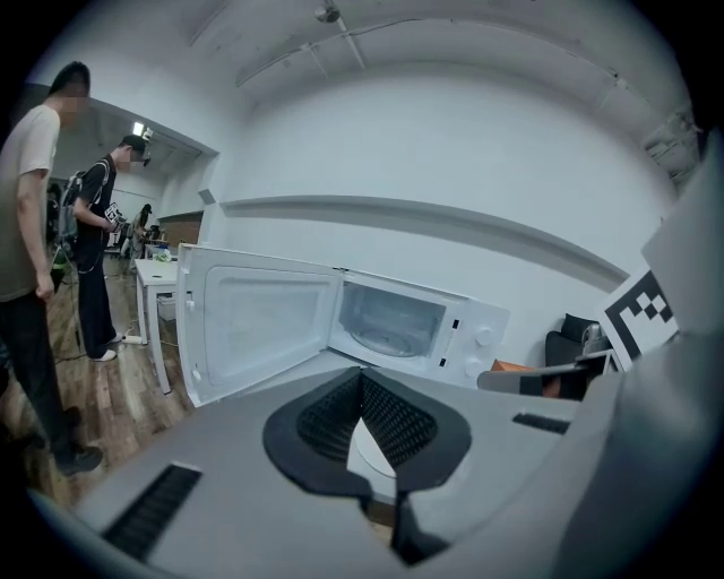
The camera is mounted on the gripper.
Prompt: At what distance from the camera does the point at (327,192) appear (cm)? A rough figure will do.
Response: 115 centimetres.

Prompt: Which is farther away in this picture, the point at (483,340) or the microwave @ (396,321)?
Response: The microwave @ (396,321).

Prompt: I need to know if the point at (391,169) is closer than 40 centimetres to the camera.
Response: No.

